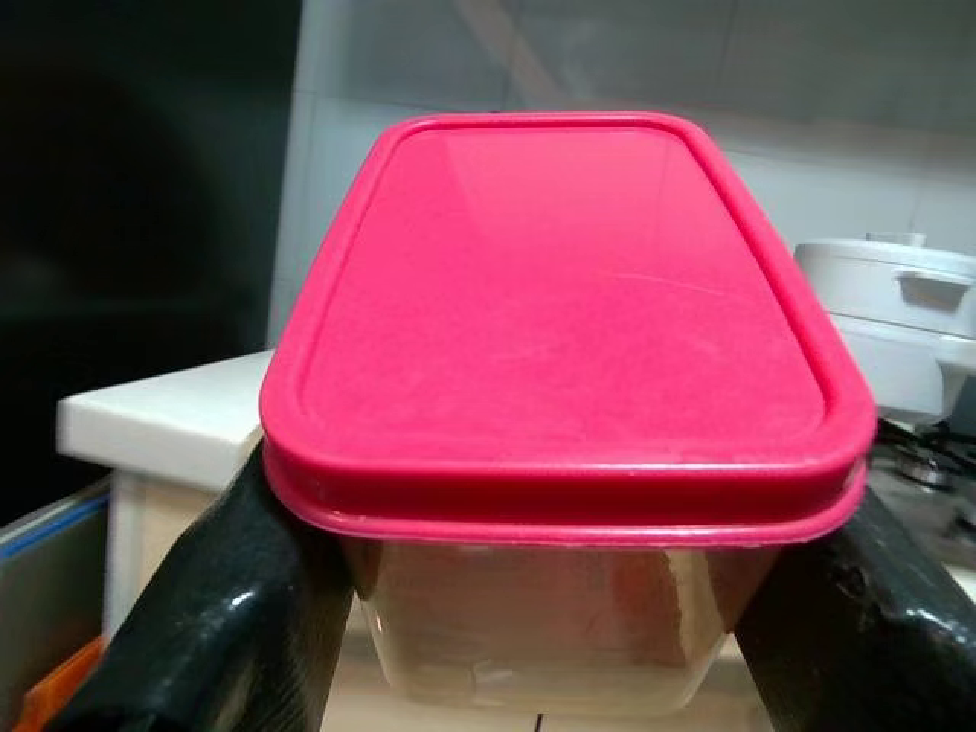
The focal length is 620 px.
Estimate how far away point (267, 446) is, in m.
0.06
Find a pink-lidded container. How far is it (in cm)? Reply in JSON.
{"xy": [565, 392], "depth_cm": 6.3}
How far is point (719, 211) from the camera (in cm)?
8.8
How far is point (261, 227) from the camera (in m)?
0.82
